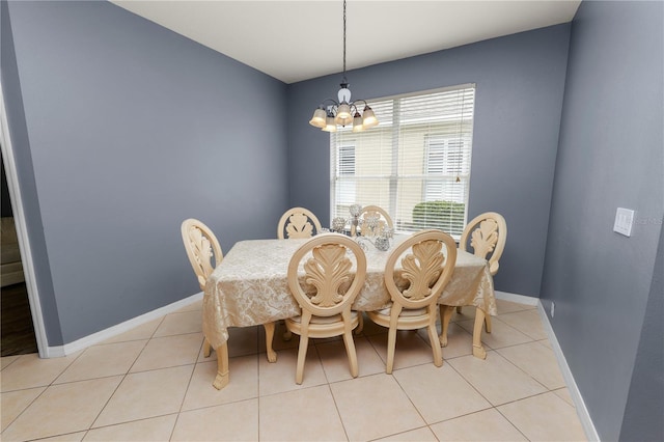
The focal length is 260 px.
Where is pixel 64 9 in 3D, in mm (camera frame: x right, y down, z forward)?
(-1833, -1449, 1781)

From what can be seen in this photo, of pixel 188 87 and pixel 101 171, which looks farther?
pixel 188 87

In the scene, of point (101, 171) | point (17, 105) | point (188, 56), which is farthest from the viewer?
point (188, 56)

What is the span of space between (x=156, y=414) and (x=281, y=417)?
690 millimetres

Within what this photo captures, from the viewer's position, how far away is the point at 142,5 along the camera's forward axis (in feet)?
6.77

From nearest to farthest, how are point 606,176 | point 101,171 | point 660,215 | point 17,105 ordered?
point 660,215 → point 606,176 → point 17,105 → point 101,171

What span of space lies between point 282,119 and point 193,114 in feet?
4.45

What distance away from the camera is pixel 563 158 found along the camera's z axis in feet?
7.17

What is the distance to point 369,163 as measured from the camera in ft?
11.2

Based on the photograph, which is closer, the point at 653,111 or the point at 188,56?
the point at 653,111

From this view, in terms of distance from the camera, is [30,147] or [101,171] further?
[101,171]

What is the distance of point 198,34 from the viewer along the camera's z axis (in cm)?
250

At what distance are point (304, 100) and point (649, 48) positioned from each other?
3.26m

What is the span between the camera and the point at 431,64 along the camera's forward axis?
2846 mm

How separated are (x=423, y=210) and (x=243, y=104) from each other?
8.32ft

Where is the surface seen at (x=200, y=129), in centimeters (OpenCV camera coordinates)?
(-137, -96, 271)

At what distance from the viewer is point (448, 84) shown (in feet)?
9.14

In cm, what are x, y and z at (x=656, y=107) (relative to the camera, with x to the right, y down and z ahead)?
(124, -43, 99)

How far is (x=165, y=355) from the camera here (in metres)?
1.91

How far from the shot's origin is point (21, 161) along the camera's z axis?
171 cm

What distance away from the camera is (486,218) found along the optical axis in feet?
7.45

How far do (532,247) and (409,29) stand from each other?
2.43 meters

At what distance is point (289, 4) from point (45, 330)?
9.95 feet
